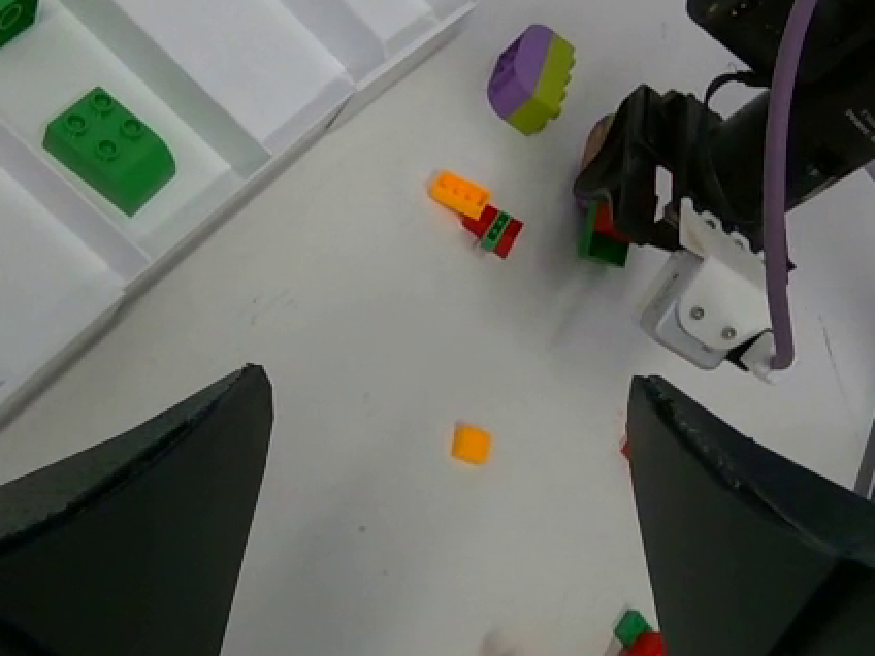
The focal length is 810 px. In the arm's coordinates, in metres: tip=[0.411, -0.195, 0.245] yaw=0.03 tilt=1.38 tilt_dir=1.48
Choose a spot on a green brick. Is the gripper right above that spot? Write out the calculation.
Green brick: at (98, 137)
Where the gripper would land: (170, 550)
Gap right in the image: about -0.066 m
Gap up in the image: about 0.163 m
Image right, in the arm's axes = (cos(yaw), sin(yaw)) = (cos(0.03), sin(0.03)) = (1.000, 0.030)
Image up, in the arm's axes = (-sin(yaw), cos(yaw)) = (-0.030, 1.000)
Move = gap right * image right + gap up * image up = -0.066 * (1.000, 0.030) + 0.163 * (-0.030, 1.000) = (-0.071, 0.161) m
Goal = tip + move = (0.411, -0.195) + (-0.071, 0.161) = (0.340, -0.034) m
Distance to move = sqrt((-0.071)^2 + 0.161^2) = 0.176 m
Lined up (within 0.02 m)? 0.176 >= 0.02, so no
